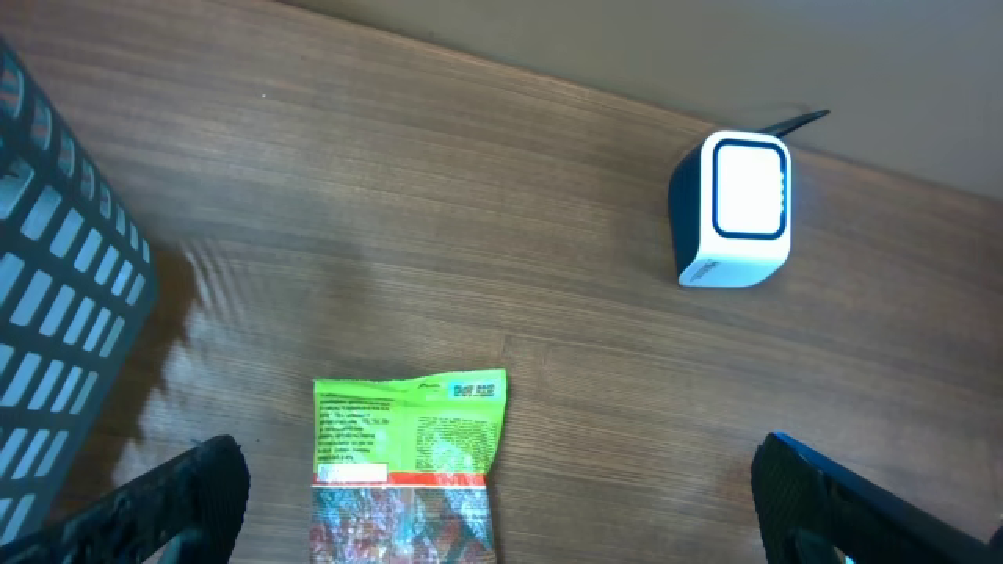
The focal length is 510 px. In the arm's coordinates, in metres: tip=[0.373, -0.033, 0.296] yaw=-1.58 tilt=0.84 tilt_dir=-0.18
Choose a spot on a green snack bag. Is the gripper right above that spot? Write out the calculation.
Green snack bag: pixel (409, 431)
Where the gripper would land: (422, 474)
Gap right in the image ≈ -0.010 m
Gap up in the image ≈ 0.029 m
Image right, in the arm's axes = (cos(yaw), sin(yaw)) = (cos(-1.58), sin(-1.58)) = (-0.009, -1.000)
Image up, in the arm's axes = (-sin(yaw), cos(yaw)) = (1.000, -0.009)
Move = gap right · image right + gap up · image up = -0.010 · (-0.009, -1.000) + 0.029 · (1.000, -0.009) = (0.029, 0.010) m
Goal = tip + move = (0.373, -0.033) + (0.029, 0.010) = (0.402, -0.023) m
Length of the move = √(0.029² + 0.010²) = 0.031 m
Lined up (within 0.02 m)? 0.031 ≥ 0.02, so no
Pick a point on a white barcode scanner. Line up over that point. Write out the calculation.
White barcode scanner: pixel (729, 185)
Where the gripper would land: (422, 474)
Gap right in the image ≈ 0.241 m
Gap up in the image ≈ 0.229 m
Image right, in the arm's axes = (cos(yaw), sin(yaw)) = (cos(-1.58), sin(-1.58)) = (-0.009, -1.000)
Image up, in the arm's axes = (-sin(yaw), cos(yaw)) = (1.000, -0.009)
Move = gap right · image right + gap up · image up = 0.241 · (-0.009, -1.000) + 0.229 · (1.000, -0.009) = (0.227, -0.243) m
Goal = tip + move = (0.373, -0.033) + (0.227, -0.243) = (0.600, -0.276) m
Length of the move = √(0.227² + (-0.243)²) = 0.333 m
Lined up already (within 0.02 m)? 0.333 ≥ 0.02, so no
